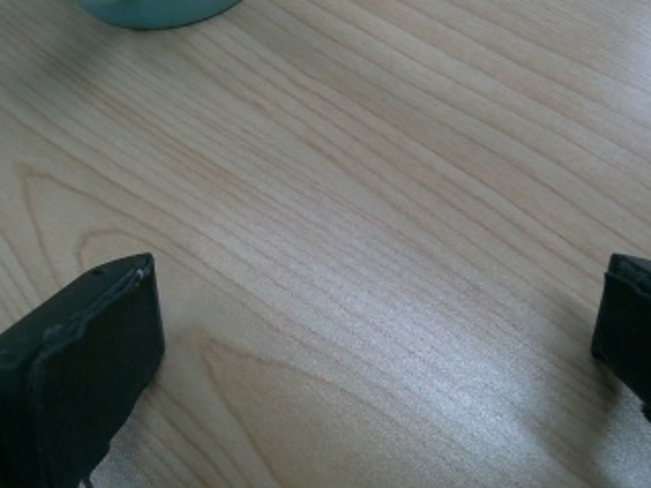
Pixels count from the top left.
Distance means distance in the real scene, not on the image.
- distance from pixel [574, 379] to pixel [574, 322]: 13 millimetres
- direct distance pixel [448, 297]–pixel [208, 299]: 55 millimetres
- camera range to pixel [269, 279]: 104 millimetres
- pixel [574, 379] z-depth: 92 millimetres
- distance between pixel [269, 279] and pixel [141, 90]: 74 millimetres
